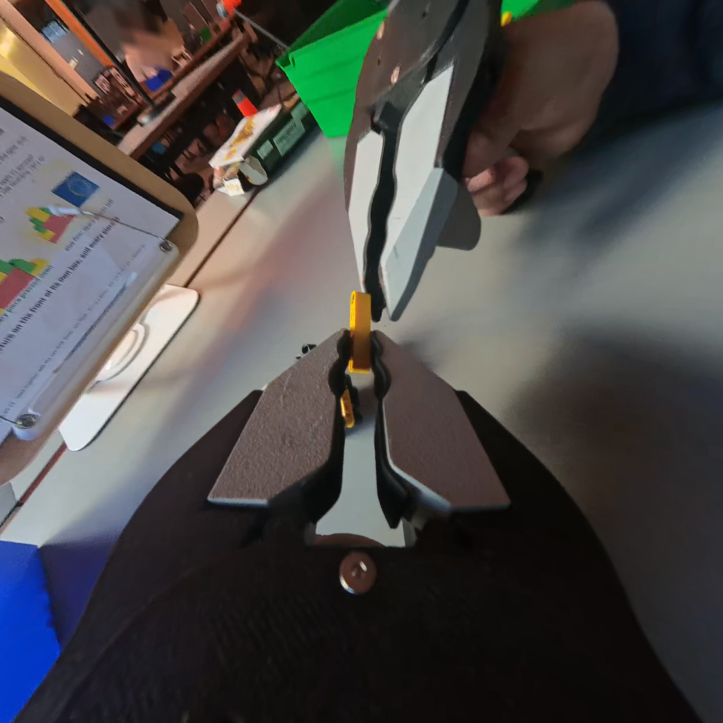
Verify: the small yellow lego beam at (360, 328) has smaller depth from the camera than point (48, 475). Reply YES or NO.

YES.

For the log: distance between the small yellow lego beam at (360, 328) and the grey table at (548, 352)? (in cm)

Roughly 10.6 cm.

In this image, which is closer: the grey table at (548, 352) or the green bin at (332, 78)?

The grey table.

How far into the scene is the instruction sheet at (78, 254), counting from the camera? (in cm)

Roughly 28.3 cm.

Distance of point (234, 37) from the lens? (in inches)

Roughly 152.5 in.

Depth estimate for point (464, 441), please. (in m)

Roughly 0.078 m.

